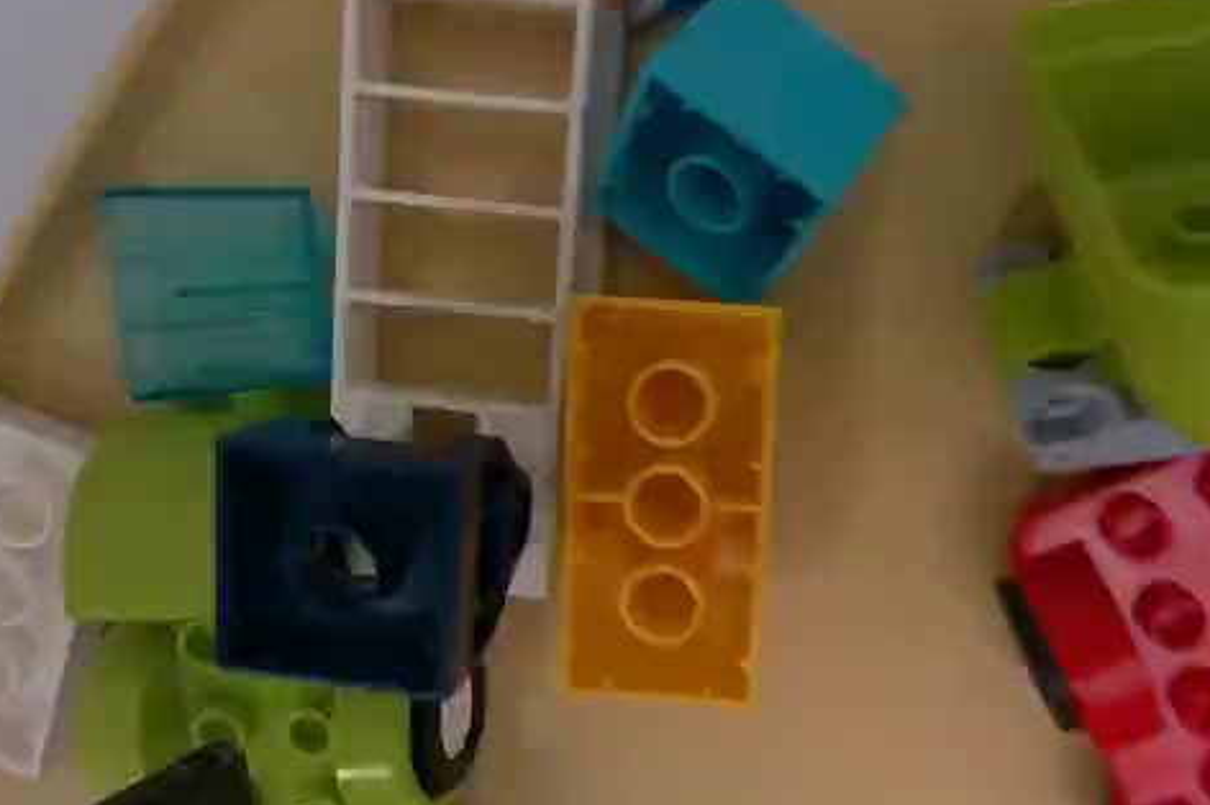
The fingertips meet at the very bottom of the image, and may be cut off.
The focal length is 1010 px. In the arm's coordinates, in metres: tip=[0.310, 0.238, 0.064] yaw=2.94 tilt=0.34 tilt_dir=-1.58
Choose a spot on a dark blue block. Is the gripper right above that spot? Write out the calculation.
Dark blue block: pixel (337, 639)
Spot straight below the gripper: (773, 597)
Error right in the picture ≈ -0.060 m
Error up in the picture ≈ 0.000 m
Picture right, in the arm's axes = (cos(yaw), sin(yaw)) = (cos(2.94), sin(2.94)) = (-0.980, 0.200)
Picture up, in the arm's axes = (-sin(yaw), cos(yaw)) = (-0.200, -0.980)
Move = error right * picture right + error up * picture up = -0.060 * (-0.980, 0.200) + 0.000 * (-0.200, -0.980) = (0.059, -0.012) m
Goal = tip + move = (0.310, 0.238) + (0.059, -0.012) = (0.369, 0.226) m
Distance to move = sqrt(0.059^2 + (-0.012)^2) = 0.060 m
Lined up (within 0.02 m)? 0.060 >= 0.02, so no
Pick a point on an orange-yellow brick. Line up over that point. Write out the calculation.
Orange-yellow brick: pixel (667, 624)
Spot straight below the gripper: (773, 597)
Error right in the picture ≈ -0.017 m
Error up in the picture ≈ -0.005 m
Picture right, in the arm's axes = (cos(yaw), sin(yaw)) = (cos(2.94), sin(2.94)) = (-0.980, 0.200)
Picture up, in the arm's axes = (-sin(yaw), cos(yaw)) = (-0.200, -0.980)
Move = error right * picture right + error up * picture up = -0.017 * (-0.980, 0.200) + (-0.005) * (-0.200, -0.980) = (0.018, 0.001) m
Goal = tip + move = (0.310, 0.238) + (0.018, 0.001) = (0.328, 0.239) m
Distance to move = sqrt(0.018^2 + 0.001^2) = 0.018 m
Lined up before the move (within 0.02 m)? 0.018 < 0.02, so yes
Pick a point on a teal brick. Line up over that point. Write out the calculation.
Teal brick: pixel (783, 88)
Spot straight below the gripper: (773, 597)
Error right in the picture ≈ 0.002 m
Error up in the picture ≈ 0.077 m
Picture right, in the arm's axes = (cos(yaw), sin(yaw)) = (cos(2.94), sin(2.94)) = (-0.980, 0.200)
Picture up, in the arm's axes = (-sin(yaw), cos(yaw)) = (-0.200, -0.980)
Move = error right * picture right + error up * picture up = 0.002 * (-0.980, 0.200) + 0.077 * (-0.200, -0.980) = (-0.017, -0.075) m
Goal = tip + move = (0.310, 0.238) + (-0.017, -0.075) = (0.293, 0.163) m
Distance to move = sqrt((-0.017)^2 + (-0.075)^2) = 0.077 m
Lined up before the move (within 0.02 m)? 0.077 >= 0.02, so no
